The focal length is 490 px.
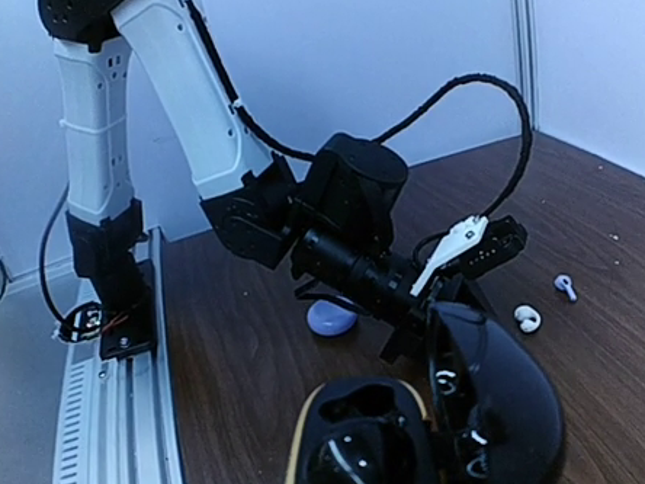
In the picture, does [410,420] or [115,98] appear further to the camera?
[115,98]

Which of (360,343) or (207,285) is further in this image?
(207,285)

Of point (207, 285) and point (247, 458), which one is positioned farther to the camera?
point (207, 285)

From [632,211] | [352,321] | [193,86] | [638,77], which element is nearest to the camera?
[193,86]

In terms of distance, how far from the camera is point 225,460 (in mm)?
372

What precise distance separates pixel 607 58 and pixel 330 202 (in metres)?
0.58

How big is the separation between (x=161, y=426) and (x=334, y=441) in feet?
1.28

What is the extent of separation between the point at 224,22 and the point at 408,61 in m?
0.32

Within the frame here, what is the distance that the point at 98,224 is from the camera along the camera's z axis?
0.49 meters

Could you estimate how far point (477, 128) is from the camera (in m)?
0.89

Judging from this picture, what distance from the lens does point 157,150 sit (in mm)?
730

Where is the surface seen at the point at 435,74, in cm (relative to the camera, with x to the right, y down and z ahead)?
(19.5, -29.4, 81.8)

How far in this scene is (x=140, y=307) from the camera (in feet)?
1.85

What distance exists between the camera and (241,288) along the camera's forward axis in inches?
23.03

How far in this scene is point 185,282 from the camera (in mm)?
624

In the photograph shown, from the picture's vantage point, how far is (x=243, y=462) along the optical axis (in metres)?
0.37

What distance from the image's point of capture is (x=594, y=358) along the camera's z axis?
0.38m

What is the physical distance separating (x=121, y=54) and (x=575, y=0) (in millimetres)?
697

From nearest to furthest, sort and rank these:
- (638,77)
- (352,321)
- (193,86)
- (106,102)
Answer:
(193,86) → (106,102) → (352,321) → (638,77)

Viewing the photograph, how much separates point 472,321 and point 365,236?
0.28m

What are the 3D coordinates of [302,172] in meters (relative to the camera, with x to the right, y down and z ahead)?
(-0.032, -0.113, 0.797)

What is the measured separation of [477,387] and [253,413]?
0.35 meters

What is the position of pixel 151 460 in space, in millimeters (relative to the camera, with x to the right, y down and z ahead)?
(-149, 186, 379)
